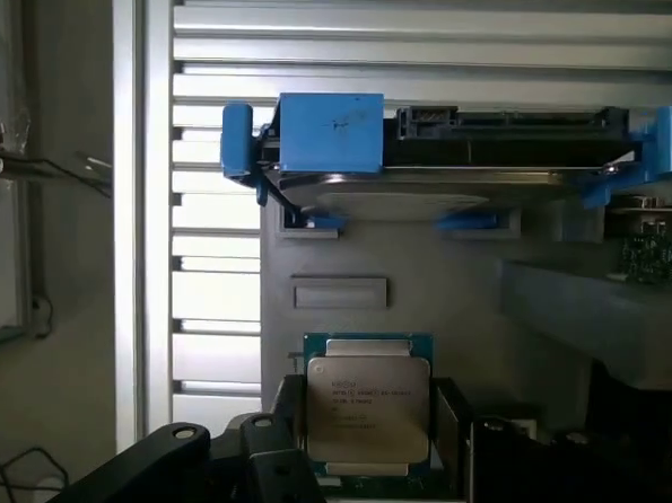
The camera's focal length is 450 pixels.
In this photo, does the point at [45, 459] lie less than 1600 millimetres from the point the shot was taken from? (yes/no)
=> Yes.
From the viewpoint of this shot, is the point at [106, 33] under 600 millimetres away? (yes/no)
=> No.
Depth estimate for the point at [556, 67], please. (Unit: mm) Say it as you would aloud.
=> Two hundred sixty-eight millimetres.
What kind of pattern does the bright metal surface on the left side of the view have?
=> It has horizontal ridges or slats running across it.
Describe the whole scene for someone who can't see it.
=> A dark gripper at the bottom of the view holds a computer processor with printed text on its metal lid. Above it, a hard drive sits in a bright blue holder over a grey surface. Behind them is a ridged, silvery metal surface, with a dim floor and some cables on the left.
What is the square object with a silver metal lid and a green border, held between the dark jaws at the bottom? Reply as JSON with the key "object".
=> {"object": "cpu"}
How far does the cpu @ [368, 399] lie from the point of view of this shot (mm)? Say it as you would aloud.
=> One hundred thirty-six millimetres.
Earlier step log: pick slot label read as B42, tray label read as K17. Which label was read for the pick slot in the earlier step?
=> B42
